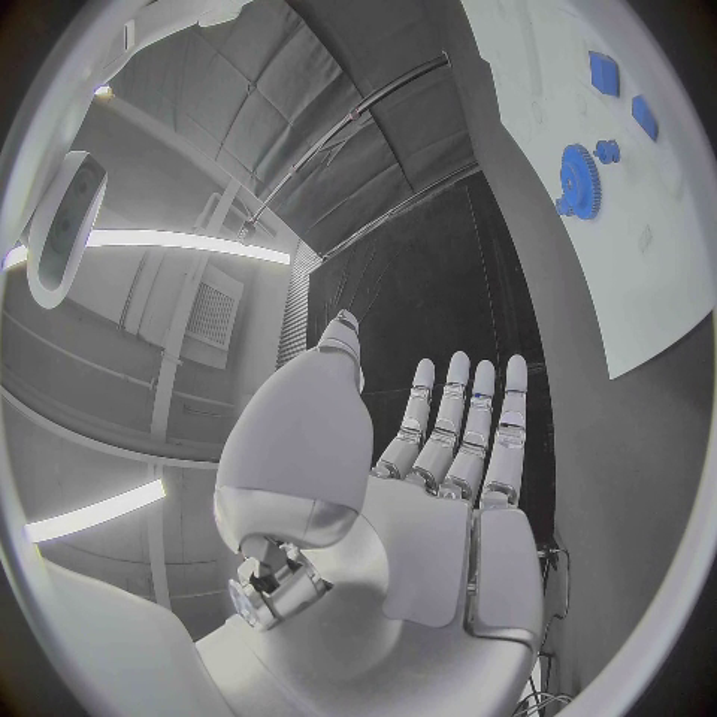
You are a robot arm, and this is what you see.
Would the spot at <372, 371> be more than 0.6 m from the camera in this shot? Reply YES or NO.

YES

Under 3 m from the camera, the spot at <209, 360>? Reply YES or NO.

YES

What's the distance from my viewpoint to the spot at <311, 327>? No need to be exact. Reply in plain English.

I'd estimate 1.25 m.

